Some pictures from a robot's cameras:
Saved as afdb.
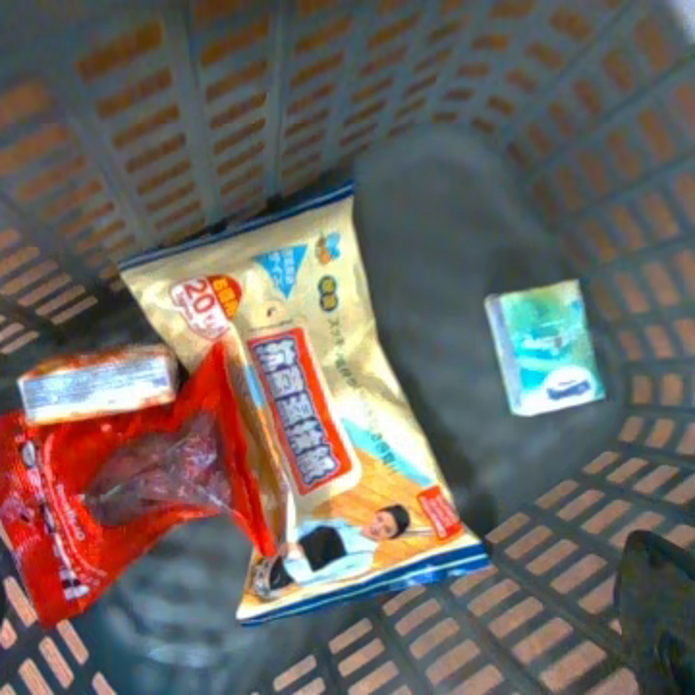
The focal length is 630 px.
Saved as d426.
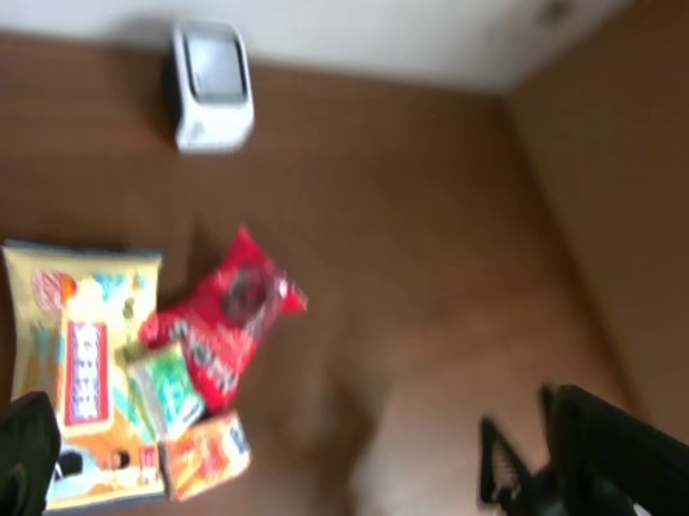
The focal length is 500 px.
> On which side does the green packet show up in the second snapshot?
Left.
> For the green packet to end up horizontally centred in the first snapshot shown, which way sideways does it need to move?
Left.
